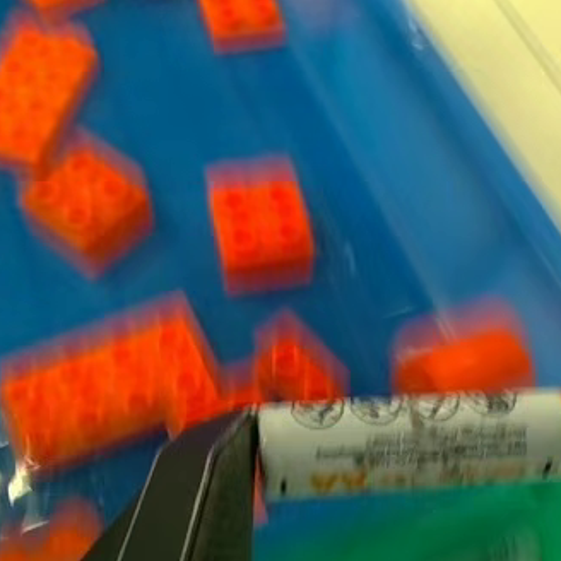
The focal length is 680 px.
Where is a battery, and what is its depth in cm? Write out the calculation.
Pixel: (462, 440)
Edge pixels: (416, 396), (422, 488)
Span in pixels = sqrt((422 - 416)^2 + (488 - 396)^2) = 92 px
Physical span: about 1.4 cm
Depth = focal length * physical span / span in pixels = 680 * 1.4 / 92 = 10.3 cm
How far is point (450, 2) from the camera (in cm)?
30.2
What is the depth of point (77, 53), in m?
0.27
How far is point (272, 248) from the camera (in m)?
0.22
